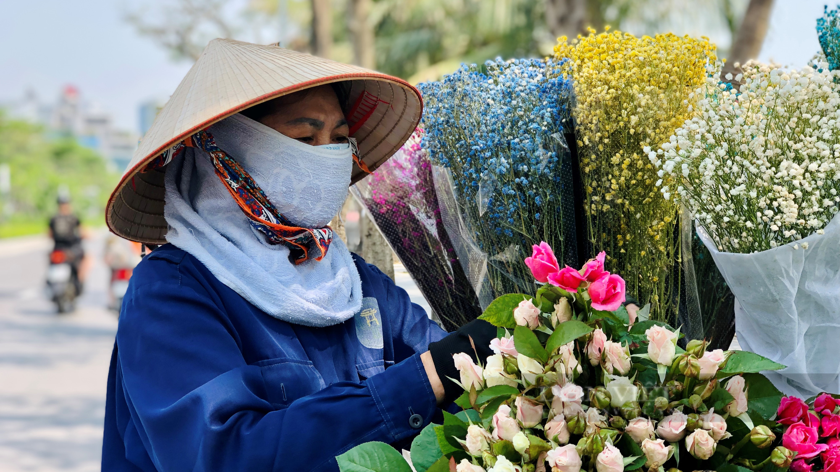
From the lens, the blue dried flower bunch at (505,160) is about 1.56 m away.
Along the camera's viewing axis, pixel (203,282) is 1.50 m out.
The estimated depth of the conical hat at (243,90) from the camera is 1.50 m.
The distance from the blue dried flower bunch at (505,160) to the black glove at (460,346) is 0.30 m.
As the crow flies, the white face mask at (290,170) to pixel (196,179) is 0.15 m.
